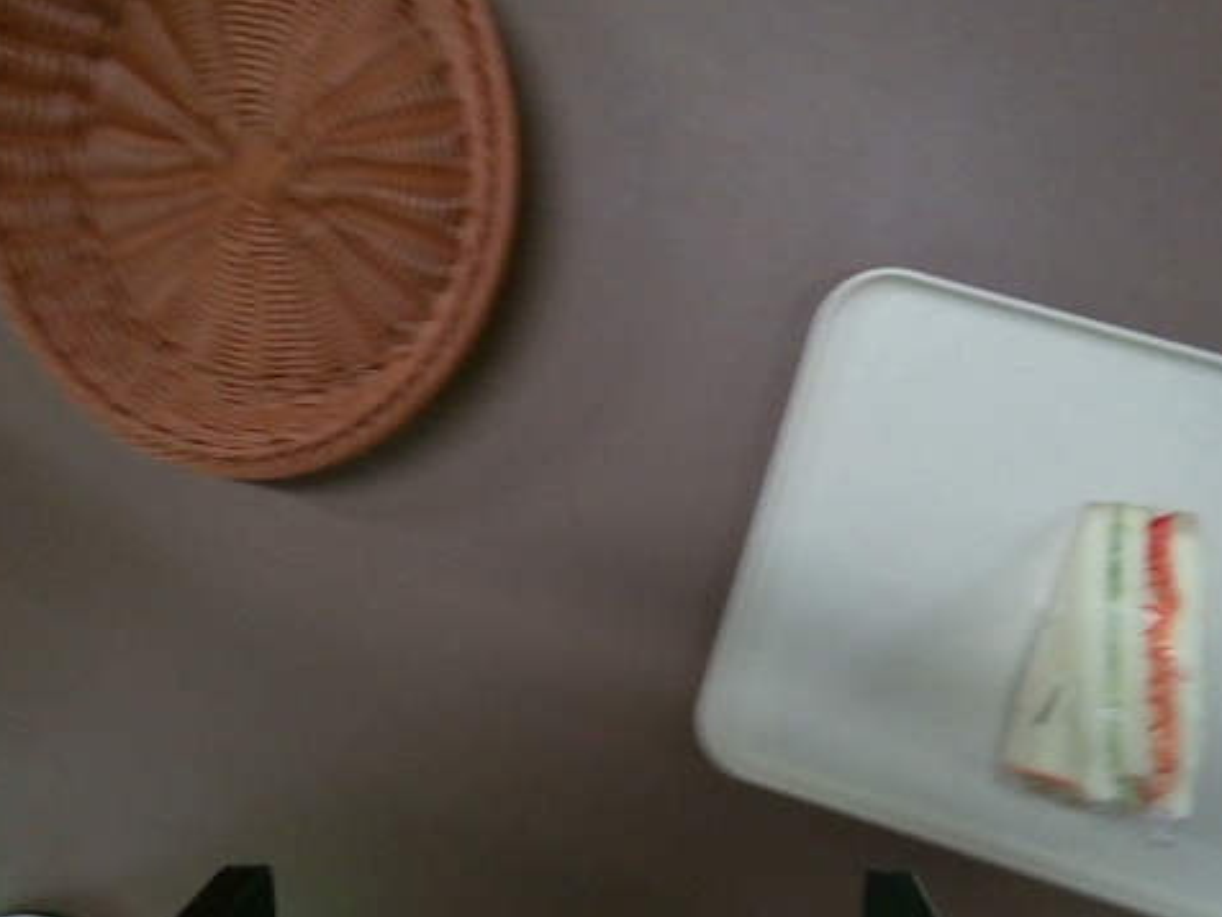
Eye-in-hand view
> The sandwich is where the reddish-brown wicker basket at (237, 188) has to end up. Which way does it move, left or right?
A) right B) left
A
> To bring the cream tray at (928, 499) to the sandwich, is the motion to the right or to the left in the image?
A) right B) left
A
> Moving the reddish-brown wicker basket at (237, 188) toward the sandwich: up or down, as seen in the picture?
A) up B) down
B
